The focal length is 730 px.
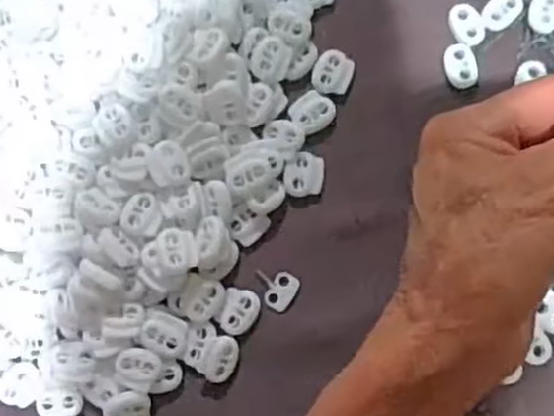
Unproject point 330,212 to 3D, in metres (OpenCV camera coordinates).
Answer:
(0.026, 0.002, 0.361)

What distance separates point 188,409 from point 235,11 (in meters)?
0.193

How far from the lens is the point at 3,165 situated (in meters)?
0.342

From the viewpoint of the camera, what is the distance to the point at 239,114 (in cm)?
34.8

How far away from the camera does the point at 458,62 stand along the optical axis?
365 millimetres

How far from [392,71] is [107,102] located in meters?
0.143

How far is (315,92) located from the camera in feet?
1.200

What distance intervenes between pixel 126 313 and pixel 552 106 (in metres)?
0.206

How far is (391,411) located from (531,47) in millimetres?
218

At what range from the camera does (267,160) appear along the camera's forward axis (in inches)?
13.78

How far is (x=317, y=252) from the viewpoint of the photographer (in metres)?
0.359

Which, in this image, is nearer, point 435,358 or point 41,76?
point 435,358

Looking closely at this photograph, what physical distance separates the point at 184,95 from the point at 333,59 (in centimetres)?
7.9

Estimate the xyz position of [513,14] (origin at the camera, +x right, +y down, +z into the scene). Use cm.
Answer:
(11.8, -9.7, 36.8)

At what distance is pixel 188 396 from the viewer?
0.349m

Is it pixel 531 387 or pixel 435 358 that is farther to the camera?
pixel 531 387

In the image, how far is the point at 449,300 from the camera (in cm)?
22.5

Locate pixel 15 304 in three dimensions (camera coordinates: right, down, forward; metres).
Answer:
(-0.123, 0.045, 0.338)

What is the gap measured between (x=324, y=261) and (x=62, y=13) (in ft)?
0.569

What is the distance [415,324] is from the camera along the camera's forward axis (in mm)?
230
